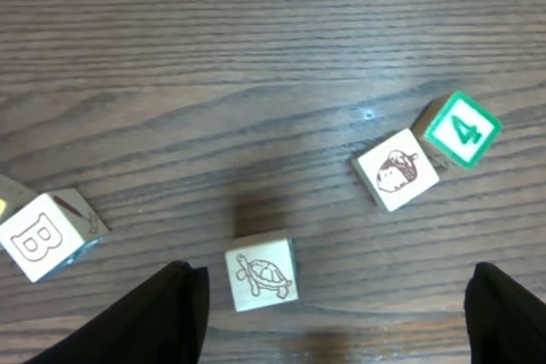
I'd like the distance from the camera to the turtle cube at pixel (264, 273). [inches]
7.9 in
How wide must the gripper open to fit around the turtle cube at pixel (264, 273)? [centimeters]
3.1 cm
